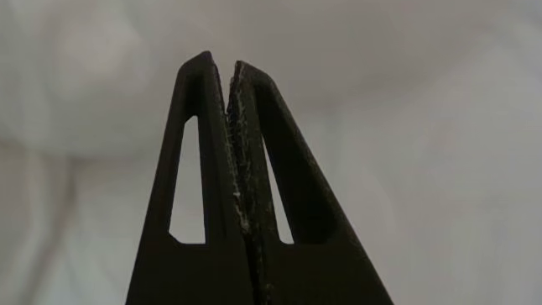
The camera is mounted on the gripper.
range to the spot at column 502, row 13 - 0.35 m
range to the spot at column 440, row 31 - 0.36 m
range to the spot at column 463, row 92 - 0.35 m
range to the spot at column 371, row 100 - 0.37 m
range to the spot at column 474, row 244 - 0.33 m
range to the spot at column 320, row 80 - 0.38 m
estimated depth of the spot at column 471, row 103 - 0.34 m
